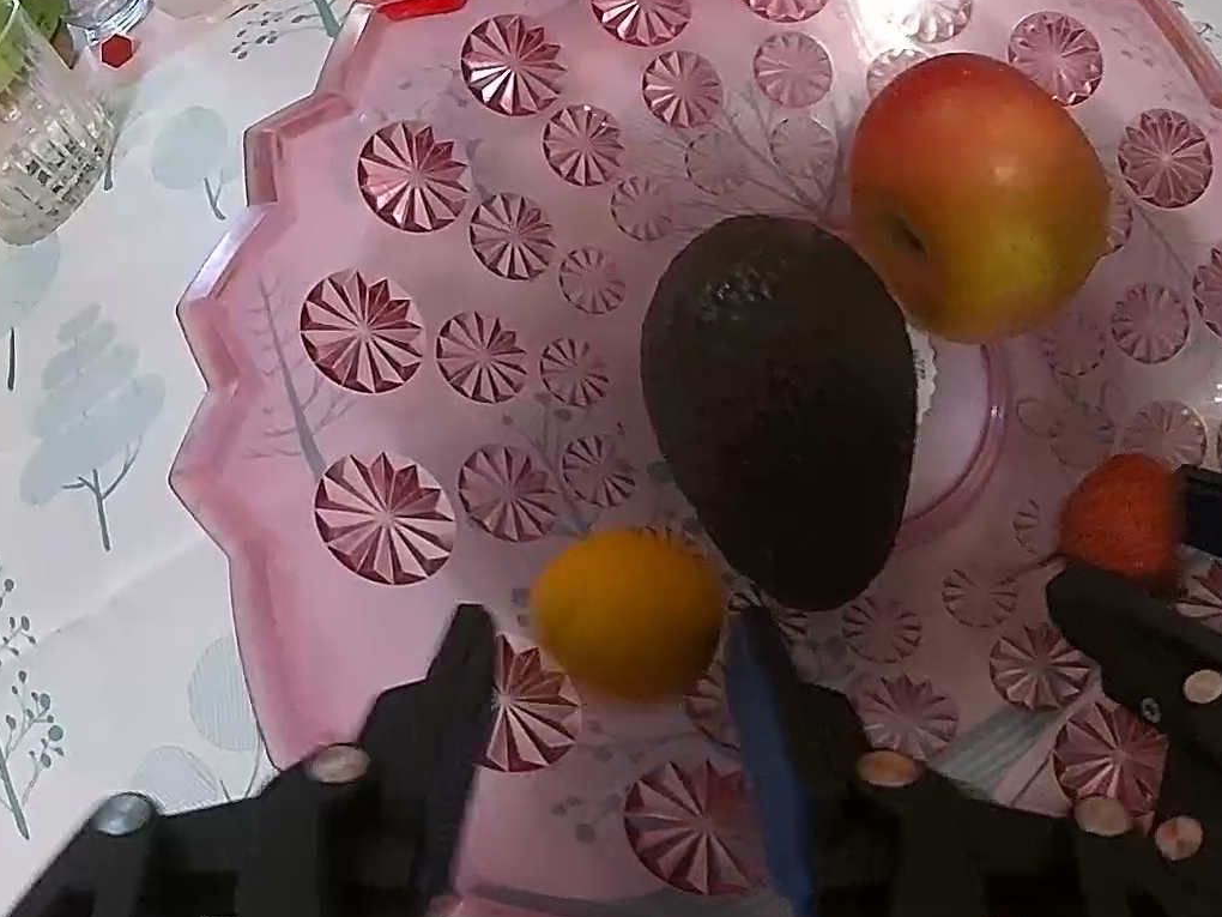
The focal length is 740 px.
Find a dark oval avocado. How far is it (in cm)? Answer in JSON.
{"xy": [775, 351], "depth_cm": 13.1}
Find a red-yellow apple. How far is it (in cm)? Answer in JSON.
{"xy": [981, 194], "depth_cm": 13.2}
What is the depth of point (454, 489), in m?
0.15
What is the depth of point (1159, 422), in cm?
14.7
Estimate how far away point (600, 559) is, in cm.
11.4
